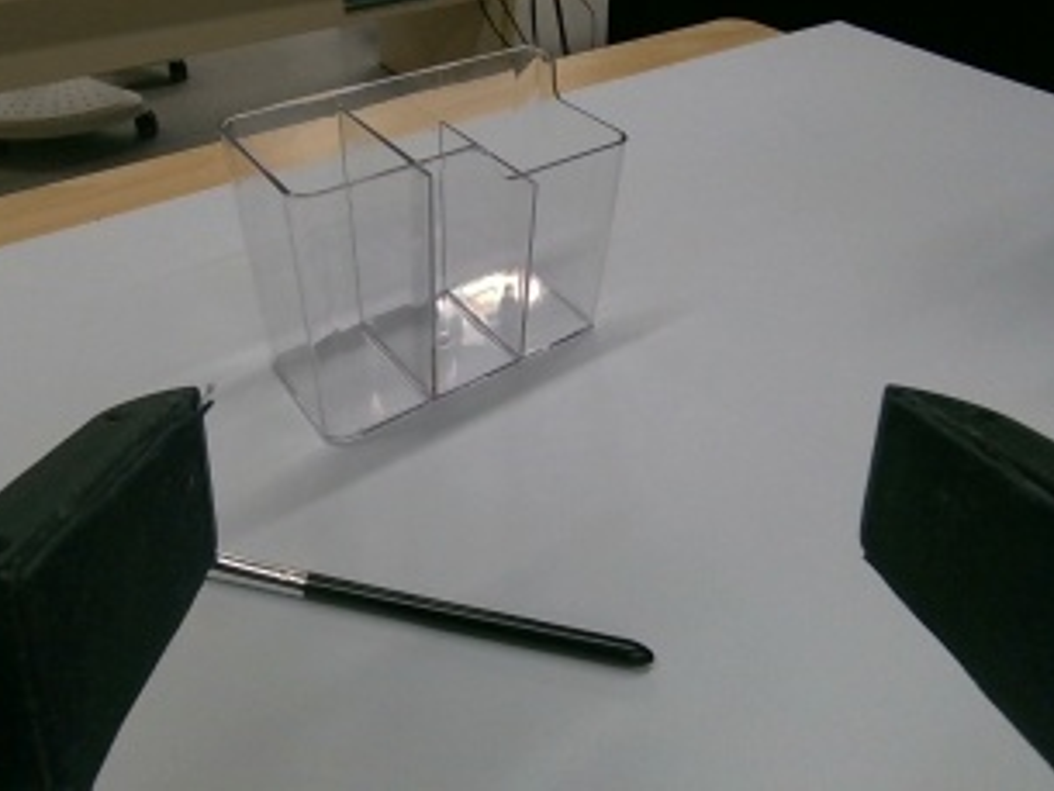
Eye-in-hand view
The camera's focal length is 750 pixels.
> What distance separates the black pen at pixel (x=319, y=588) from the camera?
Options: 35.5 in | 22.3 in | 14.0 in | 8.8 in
8.8 in
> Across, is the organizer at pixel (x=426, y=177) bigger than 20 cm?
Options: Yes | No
No
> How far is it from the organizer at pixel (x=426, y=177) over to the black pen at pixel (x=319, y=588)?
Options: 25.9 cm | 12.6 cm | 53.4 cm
12.6 cm
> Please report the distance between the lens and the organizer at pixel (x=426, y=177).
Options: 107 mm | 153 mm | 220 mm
220 mm
